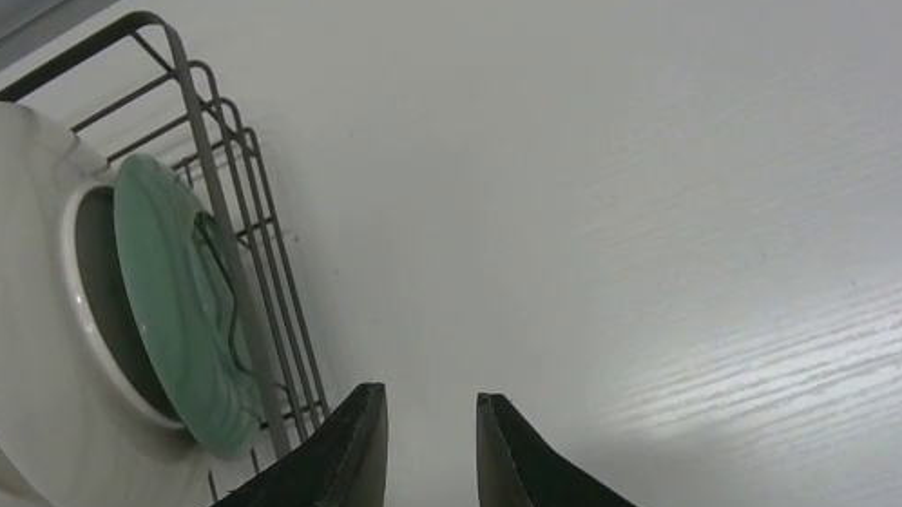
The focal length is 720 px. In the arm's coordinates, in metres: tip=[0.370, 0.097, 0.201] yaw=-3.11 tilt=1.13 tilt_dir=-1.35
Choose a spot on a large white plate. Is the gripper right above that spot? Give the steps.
Large white plate: pixel (0, 297)
Spot straight below the gripper: (596, 446)
Offset right in the picture ≈ -0.169 m
Offset up in the picture ≈ 0.047 m
Picture right, in the arm's axes = (cos(yaw), sin(yaw)) = (cos(-3.11), sin(-3.11)) = (-1.000, -0.032)
Picture up, in the arm's axes = (-sin(yaw), cos(yaw)) = (0.032, -1.000)
Move = offset right · picture right + offset up · picture up = -0.169 · (-1.000, -0.032) + 0.047 · (0.032, -1.000) = (0.171, -0.042) m
Goal = tip + move = (0.370, 0.097) + (0.171, -0.042) = (0.541, 0.055) m
Length of the move = √(0.171² + (-0.042)²) = 0.176 m
Lined up (within 0.02 m)? 0.176 ≥ 0.02, so no
